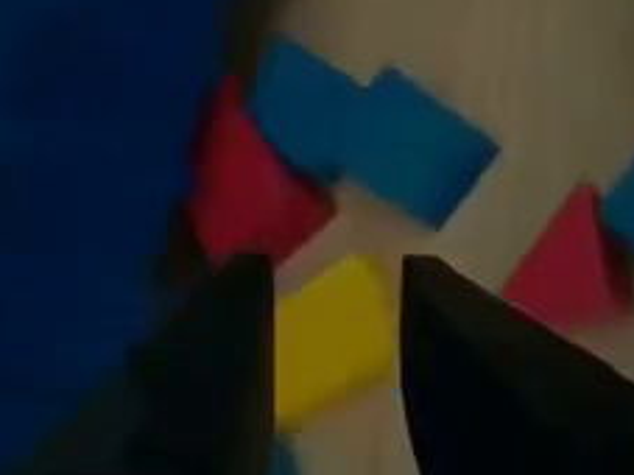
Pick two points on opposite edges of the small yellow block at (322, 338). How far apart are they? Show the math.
Physical size ≈ 3.0 cm
Edge pixels: (296, 293), (352, 389)
Apparent size = √((352 - 296)² + (389 - 293)²) = 111 px
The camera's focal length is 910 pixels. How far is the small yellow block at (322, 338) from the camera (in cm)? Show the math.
Distance = focal length × physical size / apparent size = 910 × 3.0 / 111 = 24.6 cm
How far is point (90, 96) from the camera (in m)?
0.22
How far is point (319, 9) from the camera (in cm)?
29.4
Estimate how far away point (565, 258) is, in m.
0.20
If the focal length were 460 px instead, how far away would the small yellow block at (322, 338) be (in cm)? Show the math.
Distance = focal length × physical size / apparent size = 460 × 3.0 / 111 = 12.4 cm
